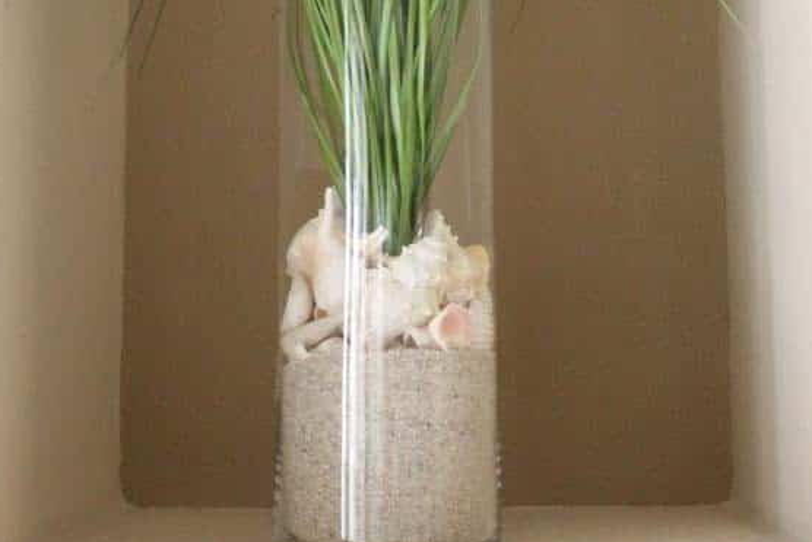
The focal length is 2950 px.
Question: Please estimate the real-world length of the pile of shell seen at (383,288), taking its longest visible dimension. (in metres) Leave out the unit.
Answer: 0.12

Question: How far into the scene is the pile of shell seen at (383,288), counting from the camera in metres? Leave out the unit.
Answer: 1.78

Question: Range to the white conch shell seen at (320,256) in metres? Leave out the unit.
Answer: 1.81

